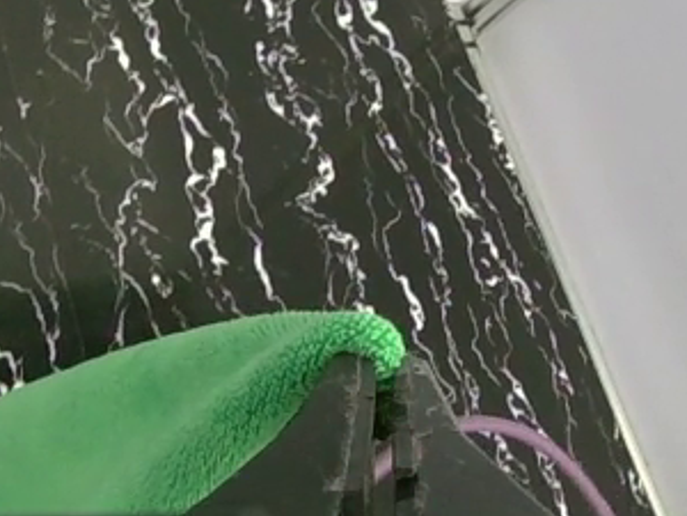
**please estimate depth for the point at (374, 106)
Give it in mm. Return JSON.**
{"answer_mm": 888}

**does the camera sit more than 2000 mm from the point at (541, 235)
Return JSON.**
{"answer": false}

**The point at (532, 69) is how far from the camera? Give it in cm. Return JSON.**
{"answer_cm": 102.2}

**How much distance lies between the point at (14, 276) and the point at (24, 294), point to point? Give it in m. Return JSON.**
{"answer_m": 0.014}

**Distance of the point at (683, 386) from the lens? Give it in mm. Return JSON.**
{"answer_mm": 909}

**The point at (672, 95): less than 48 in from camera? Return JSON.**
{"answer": true}

